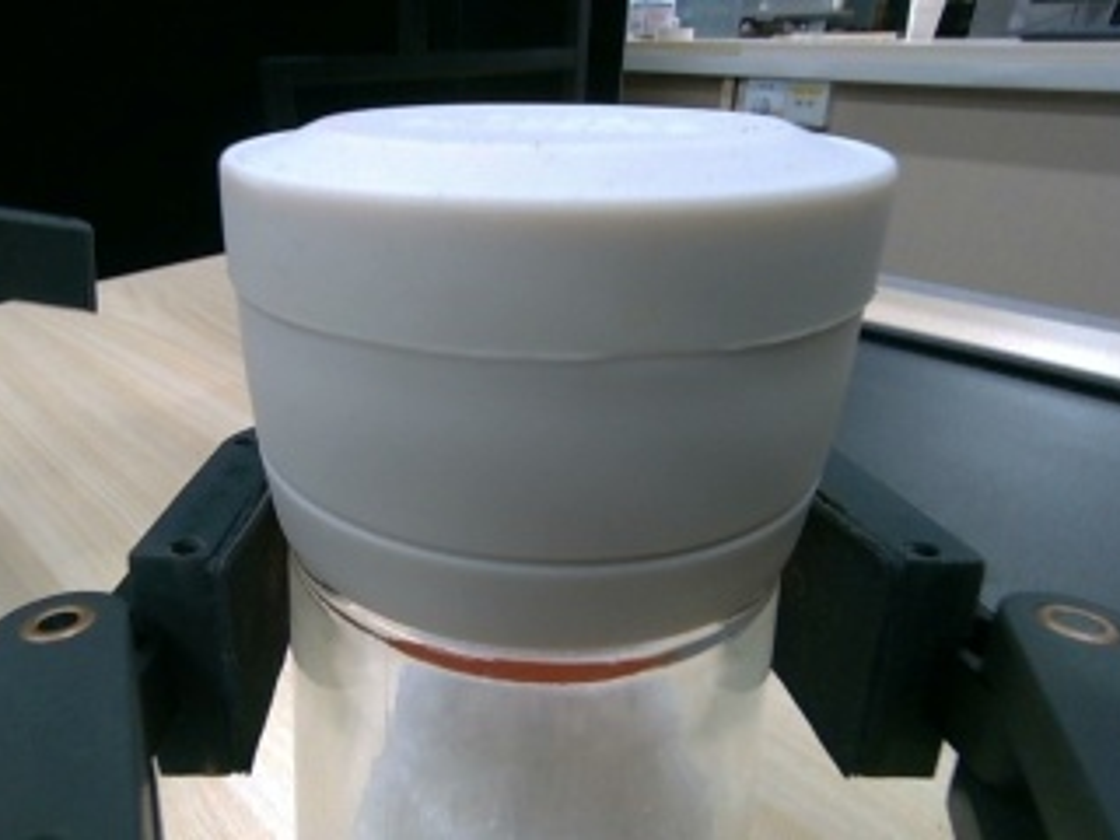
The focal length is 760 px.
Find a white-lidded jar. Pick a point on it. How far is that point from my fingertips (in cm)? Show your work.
Where the fingertips would meet: pixel (511, 465), depth ≈ 11.2 cm
White-lidded jar: pixel (558, 285), depth ≈ 5.0 cm
Forward = object depth - fingertip depth = 5.0 - 11.2 = -6.2 cm
Right of the fingertips ≈ -0.2 cm
Down from the fingertips ≈ -1.6 cm
Straight-line distance = √(forward² + right² + down²) = √((-6.2)² + (-0.2)² + (-1.6)²) = 6.4 cm
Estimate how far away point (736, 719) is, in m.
0.078
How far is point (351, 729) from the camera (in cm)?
7.7
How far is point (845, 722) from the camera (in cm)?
7.9
